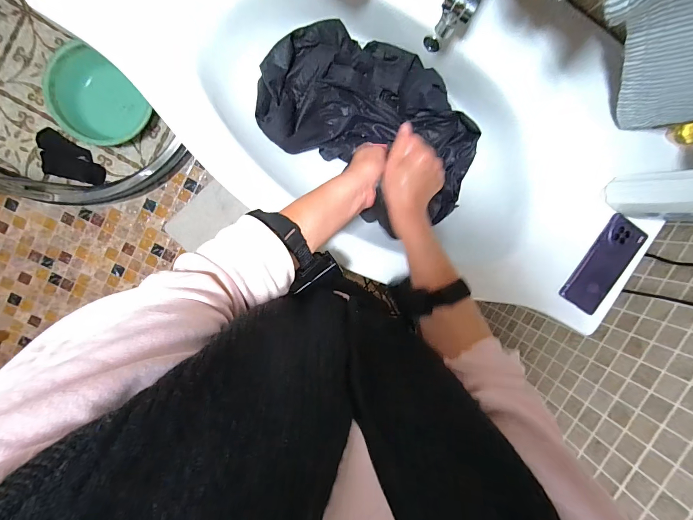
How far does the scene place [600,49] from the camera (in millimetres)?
510

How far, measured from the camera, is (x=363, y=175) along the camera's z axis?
1.341ft

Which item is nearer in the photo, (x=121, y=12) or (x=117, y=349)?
(x=117, y=349)

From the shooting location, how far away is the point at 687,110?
0.443m

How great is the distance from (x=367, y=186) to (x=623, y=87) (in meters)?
0.422

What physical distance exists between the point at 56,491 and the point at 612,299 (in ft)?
2.399

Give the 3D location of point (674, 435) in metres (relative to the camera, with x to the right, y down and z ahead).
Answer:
(0.525, 0.280, 0.516)

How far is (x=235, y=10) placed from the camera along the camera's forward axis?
19.37 inches

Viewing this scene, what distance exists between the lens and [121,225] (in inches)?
54.69

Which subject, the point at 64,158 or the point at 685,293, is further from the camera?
the point at 64,158

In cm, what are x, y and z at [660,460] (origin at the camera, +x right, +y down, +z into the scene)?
(50.3, 32.1, 51.6)

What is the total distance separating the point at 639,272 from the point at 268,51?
86.5cm

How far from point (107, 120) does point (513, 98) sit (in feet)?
5.080

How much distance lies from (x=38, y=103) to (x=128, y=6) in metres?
1.323

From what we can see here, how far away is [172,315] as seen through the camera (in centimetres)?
23.4

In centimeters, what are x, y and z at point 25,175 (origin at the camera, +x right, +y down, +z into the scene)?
(-133.2, -35.0, 134.6)

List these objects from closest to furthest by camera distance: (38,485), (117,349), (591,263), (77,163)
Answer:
(38,485)
(117,349)
(591,263)
(77,163)

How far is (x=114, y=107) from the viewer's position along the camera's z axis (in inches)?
53.23

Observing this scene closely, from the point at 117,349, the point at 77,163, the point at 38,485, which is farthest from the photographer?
the point at 77,163

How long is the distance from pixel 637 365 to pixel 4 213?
2235mm

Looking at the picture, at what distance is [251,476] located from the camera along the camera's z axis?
0.513ft

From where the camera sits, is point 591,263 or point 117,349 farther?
point 591,263

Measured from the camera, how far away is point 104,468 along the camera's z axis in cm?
12.1
